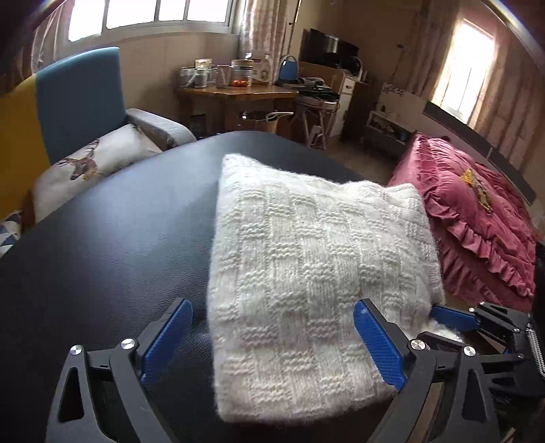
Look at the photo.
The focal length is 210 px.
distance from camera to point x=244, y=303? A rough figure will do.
114 mm.
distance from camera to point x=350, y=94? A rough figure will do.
1624 mm.
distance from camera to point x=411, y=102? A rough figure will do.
1642 mm.
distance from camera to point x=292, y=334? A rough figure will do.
110 mm.
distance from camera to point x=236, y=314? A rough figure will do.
113 mm.
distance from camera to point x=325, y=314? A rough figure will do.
115 mm.
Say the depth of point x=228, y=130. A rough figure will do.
883 mm.
